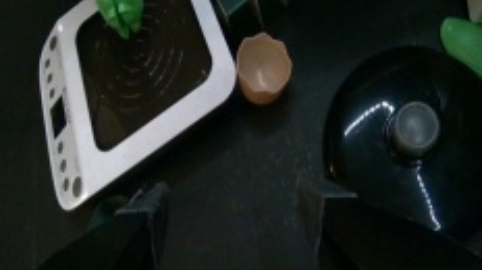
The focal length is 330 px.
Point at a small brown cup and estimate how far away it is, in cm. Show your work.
Location: (264, 67)
Edges: (237, 68), (291, 68)
Apparent span = 291 − 237 = 54 px
True span ≈ 4.2 cm
Depth = focal length × true span / apparent span = 330 × 4.2 / 54 = 25.7 cm
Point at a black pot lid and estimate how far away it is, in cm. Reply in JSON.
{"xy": [414, 136], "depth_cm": 20.6}
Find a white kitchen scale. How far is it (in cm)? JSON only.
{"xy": [134, 61], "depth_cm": 28.7}
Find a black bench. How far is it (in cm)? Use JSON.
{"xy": [264, 181], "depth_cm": 25.6}
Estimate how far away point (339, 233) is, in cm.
10.8
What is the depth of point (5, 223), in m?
0.320
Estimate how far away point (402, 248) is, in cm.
8.4
